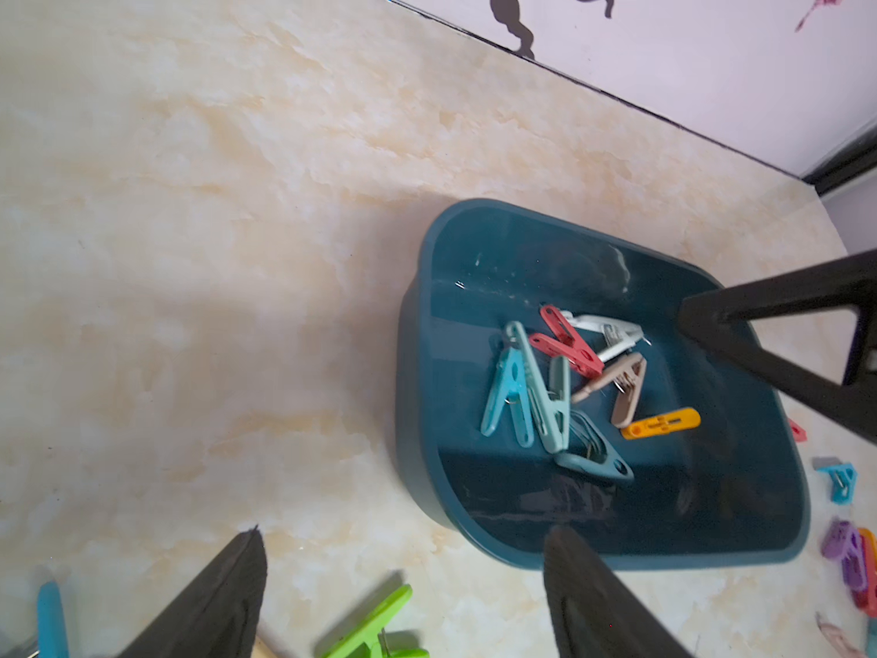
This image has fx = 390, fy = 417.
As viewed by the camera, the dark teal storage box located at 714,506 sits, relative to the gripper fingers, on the right.
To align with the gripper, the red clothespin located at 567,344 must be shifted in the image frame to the left.
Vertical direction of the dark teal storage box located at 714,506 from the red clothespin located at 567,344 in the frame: down
